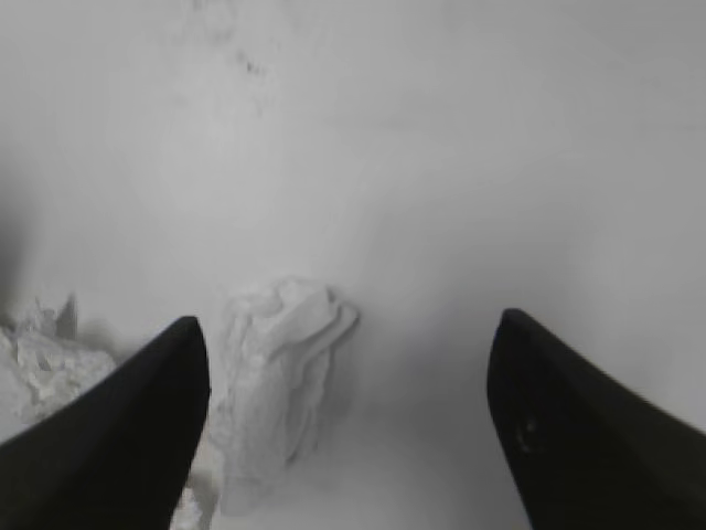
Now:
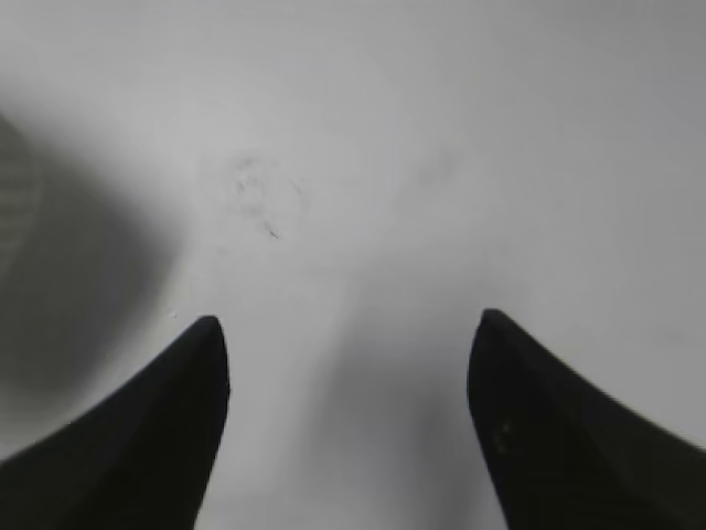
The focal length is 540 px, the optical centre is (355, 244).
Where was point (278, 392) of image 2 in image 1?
[278, 299]
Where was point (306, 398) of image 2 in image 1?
[320, 305]
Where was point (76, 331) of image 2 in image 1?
out of view
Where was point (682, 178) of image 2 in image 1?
out of view
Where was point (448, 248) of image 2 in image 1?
[528, 54]
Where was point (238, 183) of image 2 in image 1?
out of view
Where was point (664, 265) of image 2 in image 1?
out of view
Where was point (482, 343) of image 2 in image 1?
on the gripper
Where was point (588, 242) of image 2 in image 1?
out of view
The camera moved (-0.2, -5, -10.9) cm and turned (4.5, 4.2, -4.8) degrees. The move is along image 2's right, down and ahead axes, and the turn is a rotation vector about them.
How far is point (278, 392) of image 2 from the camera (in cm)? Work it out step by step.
Match in image 1: (278, 299)
Lens distortion: small
Corrected for the turn = (278, 299) rotated by (-4.5, -4.2, 4.8) degrees = (230, 335)
Shift in y = 335 - 392 = -57 px
Pixels from centre = 335 - 244 = 91 px
Depth = (focal length * move down - pixels from centre * move ahead) / shift = (540 * (-5) - 91 * (-10.9)) / (-57) = (-2700 - (-991.9)) / (-57) = -1708.1 / (-57) = 30.0 cm
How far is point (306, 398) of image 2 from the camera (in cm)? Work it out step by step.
Match in image 1: (320, 305)
Lens distortion: small
Corrected for the turn = (320, 305) rotated by (-4.5, -4.2, 4.8) degrees = (272, 344)
Shift in y = 344 - 398 = -54 px
Pixels from centre = 344 - 244 = 100 px
Depth = (focal length * move down - pixels from centre * move ahead) / shift = (540 * (-5) - 100 * (-10.9)) / (-54) = (-2700 - (-1090)) / (-54) = -1610 / (-54) = 29.8 cm
